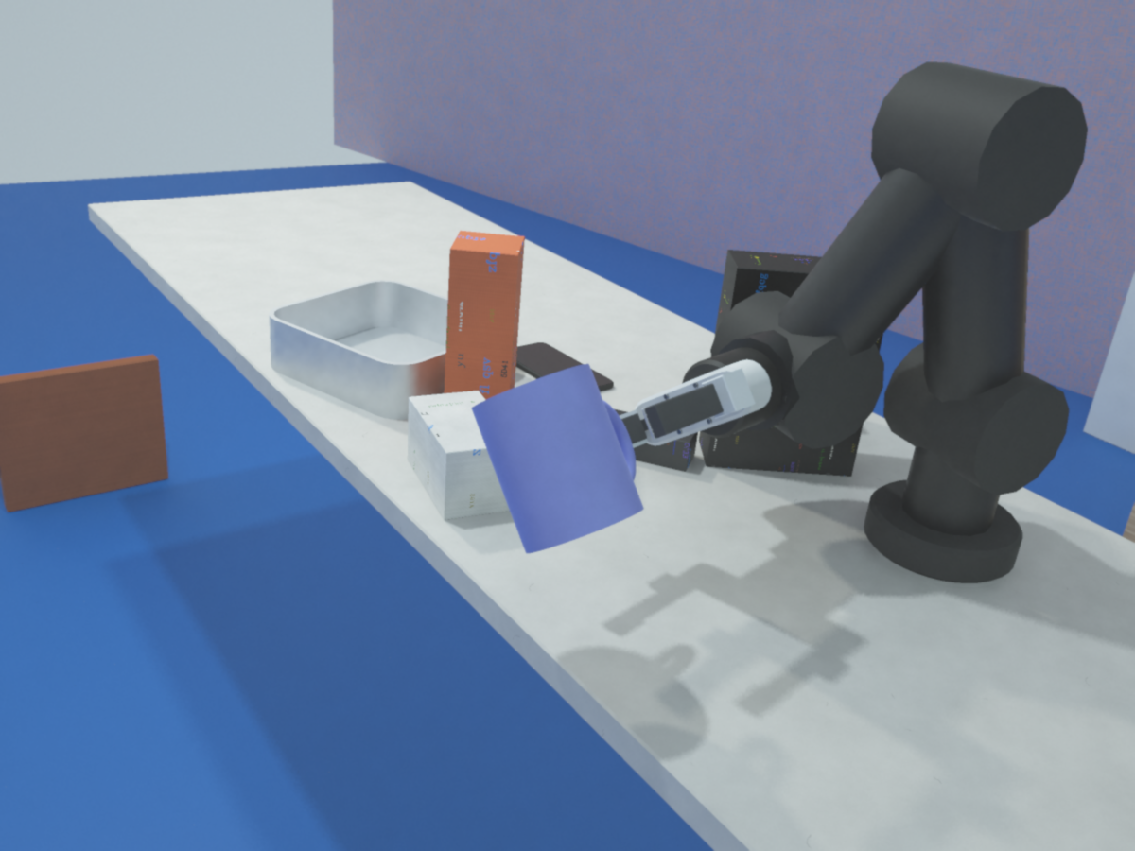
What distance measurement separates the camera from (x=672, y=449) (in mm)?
1133

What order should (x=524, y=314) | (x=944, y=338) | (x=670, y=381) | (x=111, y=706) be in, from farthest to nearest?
(x=111, y=706) > (x=524, y=314) > (x=670, y=381) > (x=944, y=338)

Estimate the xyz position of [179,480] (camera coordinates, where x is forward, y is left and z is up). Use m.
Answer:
(2.595, 0.932, -0.133)

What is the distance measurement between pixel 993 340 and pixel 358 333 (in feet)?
2.656

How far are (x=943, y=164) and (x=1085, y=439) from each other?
278.9cm

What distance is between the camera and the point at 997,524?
102.0 cm

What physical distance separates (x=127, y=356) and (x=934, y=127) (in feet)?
9.501

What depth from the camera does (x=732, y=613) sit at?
91.2 centimetres

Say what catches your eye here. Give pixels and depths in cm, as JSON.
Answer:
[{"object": "box", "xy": [483, 312], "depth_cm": 111.7}]

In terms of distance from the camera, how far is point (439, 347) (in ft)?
4.554

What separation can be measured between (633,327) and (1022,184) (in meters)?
0.760

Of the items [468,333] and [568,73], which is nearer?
[468,333]

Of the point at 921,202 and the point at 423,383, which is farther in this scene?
the point at 423,383

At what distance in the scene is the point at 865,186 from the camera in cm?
395.5

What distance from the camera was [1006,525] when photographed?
40.14 inches

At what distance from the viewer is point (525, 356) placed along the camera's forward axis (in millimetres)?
1370

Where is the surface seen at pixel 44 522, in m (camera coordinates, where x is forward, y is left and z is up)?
(2.382, 1.152, -0.214)

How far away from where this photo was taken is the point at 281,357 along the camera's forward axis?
1269 mm
